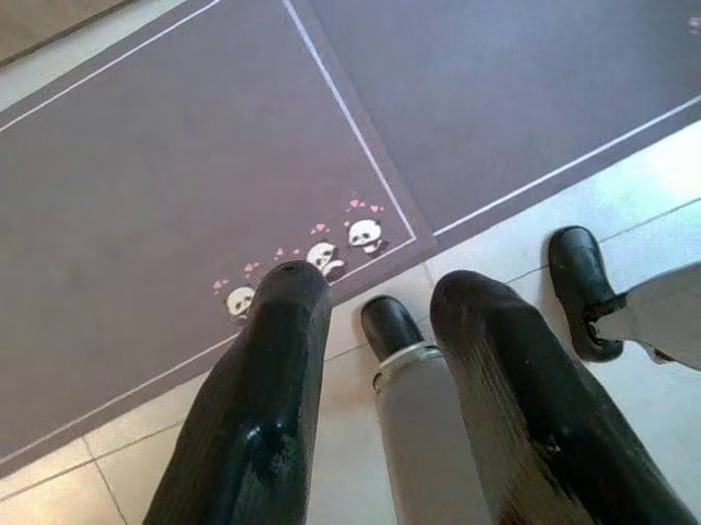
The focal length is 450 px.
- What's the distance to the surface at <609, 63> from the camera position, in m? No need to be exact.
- 0.59 m.
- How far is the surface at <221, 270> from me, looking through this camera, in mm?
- 639 mm.
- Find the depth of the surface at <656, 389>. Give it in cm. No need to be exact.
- 66 cm.
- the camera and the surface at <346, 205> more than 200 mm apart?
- Yes.
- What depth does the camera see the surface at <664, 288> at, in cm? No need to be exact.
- 43 cm.
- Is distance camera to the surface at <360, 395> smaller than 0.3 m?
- No.
